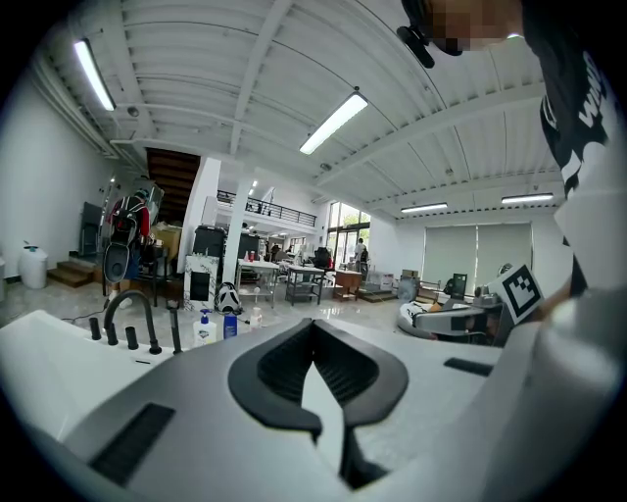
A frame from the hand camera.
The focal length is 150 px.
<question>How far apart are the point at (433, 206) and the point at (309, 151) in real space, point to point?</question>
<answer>The distance is about 9.8 ft.</answer>
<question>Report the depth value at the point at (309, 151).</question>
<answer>Estimated at 6.2 ft.</answer>
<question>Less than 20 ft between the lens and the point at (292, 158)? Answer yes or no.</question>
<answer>yes</answer>
